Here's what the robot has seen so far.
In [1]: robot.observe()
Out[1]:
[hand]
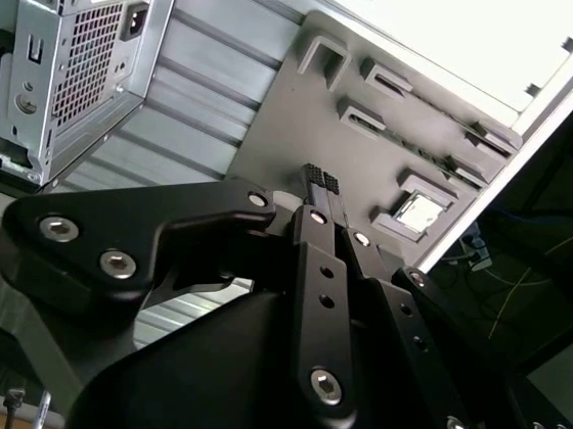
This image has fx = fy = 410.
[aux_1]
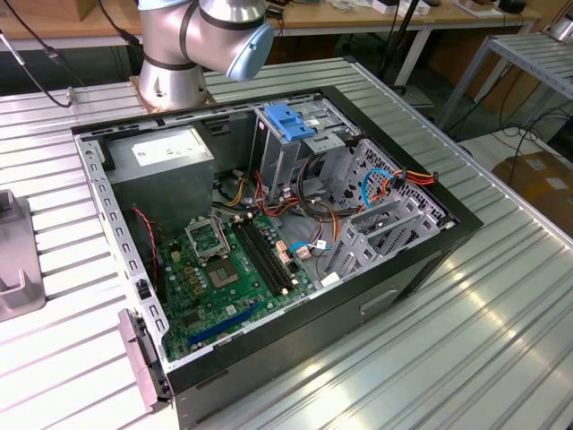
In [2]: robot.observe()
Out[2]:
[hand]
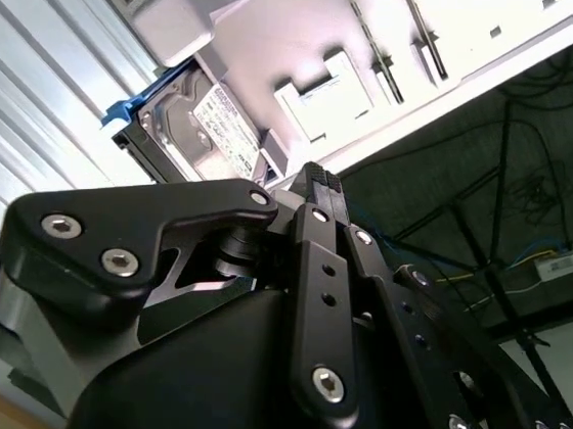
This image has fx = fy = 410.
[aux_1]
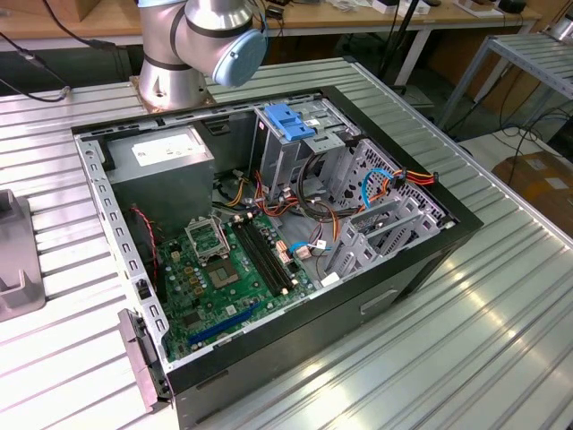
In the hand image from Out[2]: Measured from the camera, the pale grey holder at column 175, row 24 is 191 mm away.
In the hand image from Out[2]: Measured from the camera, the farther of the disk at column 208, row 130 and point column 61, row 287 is the disk at column 208, row 130.
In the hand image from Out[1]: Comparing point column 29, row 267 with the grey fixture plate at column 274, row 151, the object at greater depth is the grey fixture plate at column 274, row 151.
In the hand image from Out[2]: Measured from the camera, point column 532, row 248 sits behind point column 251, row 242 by 1303 mm.
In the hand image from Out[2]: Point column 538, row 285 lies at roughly 1505 mm from the camera.
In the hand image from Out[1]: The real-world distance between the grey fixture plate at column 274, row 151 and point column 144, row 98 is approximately 121 mm.
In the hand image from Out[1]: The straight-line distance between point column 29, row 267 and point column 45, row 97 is 146 mm.
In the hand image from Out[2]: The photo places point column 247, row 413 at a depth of 62 mm.
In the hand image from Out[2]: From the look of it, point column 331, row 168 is 383 mm from the camera.
